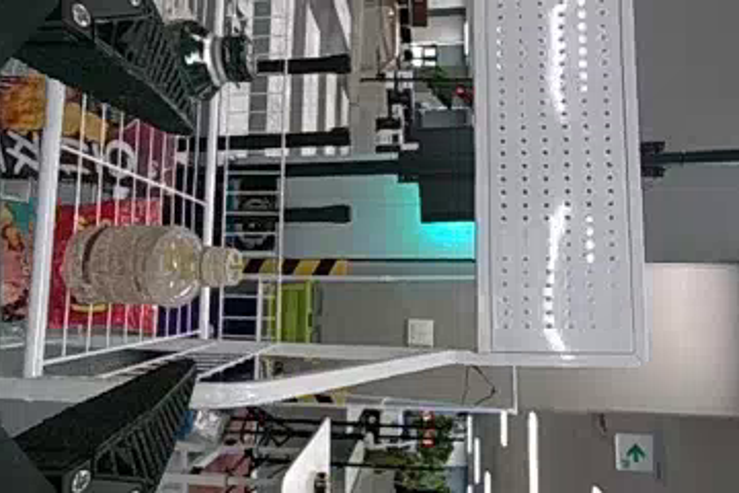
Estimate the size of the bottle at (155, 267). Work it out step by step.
Real size ≈ 12.9 cm
Endpoints: (62, 267), (241, 267)
Size in the image = 241 − 62 = 179 px
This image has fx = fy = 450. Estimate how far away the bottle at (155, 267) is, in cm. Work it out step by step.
Depth = focal length × real size ÷ size in the image = 450 × 12.9 ÷ 179 = 32.4 cm
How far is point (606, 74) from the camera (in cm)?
54.0
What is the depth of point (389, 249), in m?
2.256
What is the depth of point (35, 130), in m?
0.531
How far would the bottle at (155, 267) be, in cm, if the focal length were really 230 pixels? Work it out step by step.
Depth = focal length × real size ÷ size in the image = 230 × 12.9 ÷ 179 = 16.6 cm
